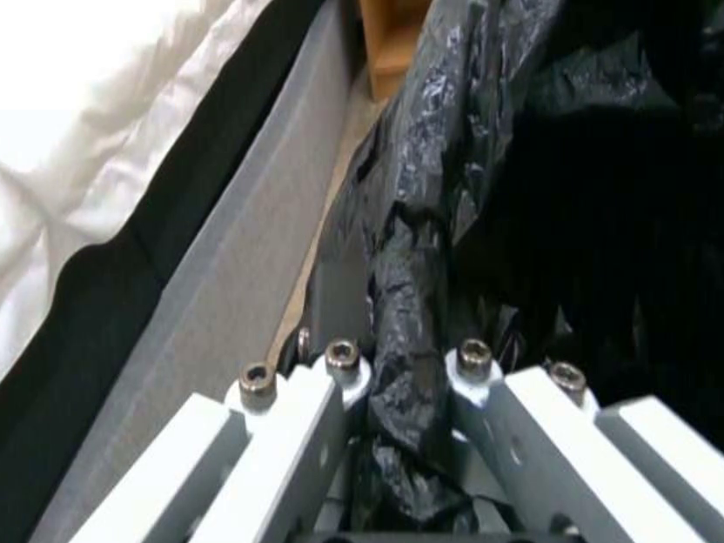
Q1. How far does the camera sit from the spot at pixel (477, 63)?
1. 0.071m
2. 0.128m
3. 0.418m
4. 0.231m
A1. 2.

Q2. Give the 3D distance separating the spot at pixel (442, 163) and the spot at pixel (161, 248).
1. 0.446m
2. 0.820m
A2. 1.

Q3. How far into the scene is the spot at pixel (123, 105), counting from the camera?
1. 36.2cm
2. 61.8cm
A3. 1.

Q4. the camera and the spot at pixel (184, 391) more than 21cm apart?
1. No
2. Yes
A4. 2.

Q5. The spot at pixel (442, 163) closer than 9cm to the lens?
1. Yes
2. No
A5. 2.

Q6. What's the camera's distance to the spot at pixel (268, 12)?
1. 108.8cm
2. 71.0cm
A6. 2.

